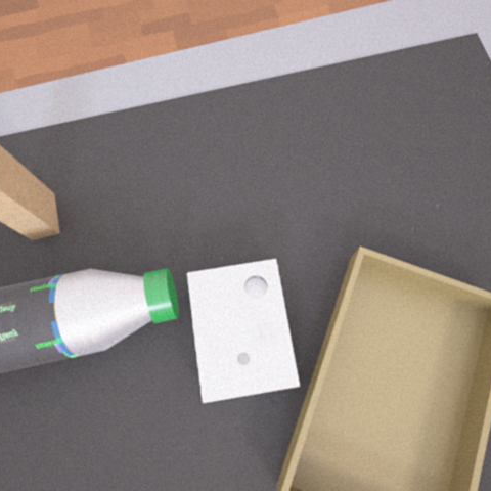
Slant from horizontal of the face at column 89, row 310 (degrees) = 23
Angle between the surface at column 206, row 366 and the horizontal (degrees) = 0
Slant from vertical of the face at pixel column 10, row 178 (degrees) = 0
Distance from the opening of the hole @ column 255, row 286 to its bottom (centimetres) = 1
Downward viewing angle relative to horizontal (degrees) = 73
